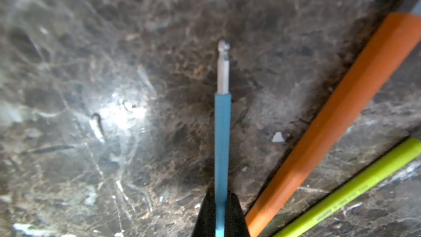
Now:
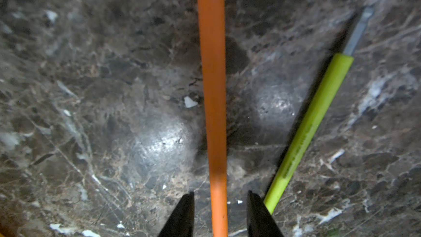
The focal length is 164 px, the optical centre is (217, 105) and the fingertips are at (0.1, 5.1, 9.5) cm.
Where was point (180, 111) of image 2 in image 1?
[264, 143]
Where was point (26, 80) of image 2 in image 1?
[90, 46]
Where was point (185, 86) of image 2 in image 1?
[284, 122]
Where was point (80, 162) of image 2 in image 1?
[109, 164]
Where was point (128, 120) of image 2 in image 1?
[202, 136]
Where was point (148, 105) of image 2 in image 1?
[235, 128]
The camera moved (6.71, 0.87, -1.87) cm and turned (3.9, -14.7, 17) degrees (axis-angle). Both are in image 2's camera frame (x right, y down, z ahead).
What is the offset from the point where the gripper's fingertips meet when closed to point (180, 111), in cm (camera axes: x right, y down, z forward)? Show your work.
Match in image 1: (264, 143)
Lens distortion: small
Corrected for the turn = (264, 143) rotated by (-3.9, 14.7, -17) degrees = (328, 136)
Parallax in x = 328 − 180 = 148 px
Pixels from centre = 328 − 217 = 111 px
Depth = (focal length × move right − pixels from centre × move ahead) / parallax = (164 × 6.71 − 111 × (-1.87)) / 148 = (1100.44 − (-207.57)) / 148 = 1308.01 / 148 = 8.8 cm
Right of the camera = (x − centre x) × depth / focal length = (180 − 217) × 8.8 / 164 = -2.0 cm
Down from the camera = (y − centre y) × depth / focal length = (111 − 105) × 8.8 / 164 = 0.3 cm
From the fingertips = (right, down, depth) − fingertips = (-2.0, 0.3, 8.8) − (0.1, 5.1, 9.5) = (-2.1, -4.8, -0.7) cm
Between the fingers? no
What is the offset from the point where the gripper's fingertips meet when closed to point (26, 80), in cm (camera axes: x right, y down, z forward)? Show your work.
Match in image 1: (90, 46)
Lens distortion: small
Corrected for the turn = (90, 46) rotated by (-3.9, 14.7, -17) degrees = (140, 93)
Parallax in x = 140 − 26 = 114 px
Pixels from centre = 140 − 217 = -77 px
Depth = (focal length × move right − pixels from centre × move ahead) / parallax = (164 × 6.71 − (-77) × (-1.87)) / 114 = (1100.44 − 143.99) / 114 = 956.45 / 114 = 8.4 cm
Right of the camera = (x − centre x) × depth / focal length = (26 − 217) × 8.4 / 164 = -9.8 cm
Down from the camera = (y − centre y) × depth / focal length = (80 − 105) × 8.4 / 164 = -1.3 cm
From the fingertips = (right, down, depth) − fingertips = (-9.8, -1.3, 8.4) − (0.1, 5.1, 9.5) = (-9.9, -6.4, -1.1) cm
Between the fingers? no
